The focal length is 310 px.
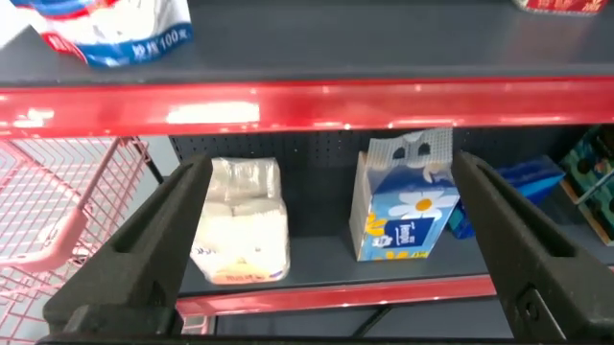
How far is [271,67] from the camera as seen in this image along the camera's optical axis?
0.26 meters

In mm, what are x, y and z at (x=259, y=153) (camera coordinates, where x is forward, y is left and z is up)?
(657, 95, 39)

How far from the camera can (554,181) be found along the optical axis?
1.652 feet

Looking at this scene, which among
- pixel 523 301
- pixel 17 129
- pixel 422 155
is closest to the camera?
pixel 523 301

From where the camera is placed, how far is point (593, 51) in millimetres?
277

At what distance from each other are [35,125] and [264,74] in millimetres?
191

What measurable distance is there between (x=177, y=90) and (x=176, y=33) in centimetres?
6.9

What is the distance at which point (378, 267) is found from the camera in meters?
0.55

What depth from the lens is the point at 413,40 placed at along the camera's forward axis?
29.3cm

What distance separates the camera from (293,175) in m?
0.67

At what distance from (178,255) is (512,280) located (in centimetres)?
9.5

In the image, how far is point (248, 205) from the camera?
0.46 meters

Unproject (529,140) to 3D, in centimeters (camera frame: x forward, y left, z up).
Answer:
(66.3, -47.2, 6.8)

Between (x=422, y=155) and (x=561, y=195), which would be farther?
(x=561, y=195)

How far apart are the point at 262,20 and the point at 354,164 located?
0.42 m

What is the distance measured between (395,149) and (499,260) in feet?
1.11

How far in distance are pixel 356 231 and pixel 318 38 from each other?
1.117 feet

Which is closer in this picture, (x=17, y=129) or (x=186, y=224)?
(x=186, y=224)

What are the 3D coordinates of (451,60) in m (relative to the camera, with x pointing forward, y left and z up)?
(0.268, -0.124, 0.095)

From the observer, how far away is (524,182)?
0.49 m

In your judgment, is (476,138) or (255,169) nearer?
(255,169)

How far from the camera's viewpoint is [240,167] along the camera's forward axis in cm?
50.6

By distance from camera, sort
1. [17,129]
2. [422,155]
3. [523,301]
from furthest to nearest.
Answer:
[422,155] → [17,129] → [523,301]
